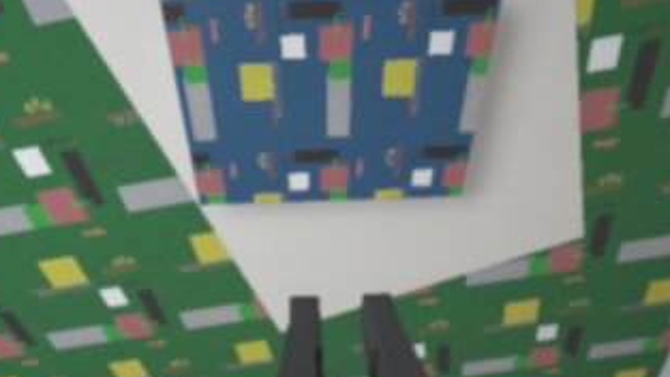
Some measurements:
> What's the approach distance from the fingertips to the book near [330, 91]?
0.216 meters
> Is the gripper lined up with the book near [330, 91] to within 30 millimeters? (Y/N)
Y
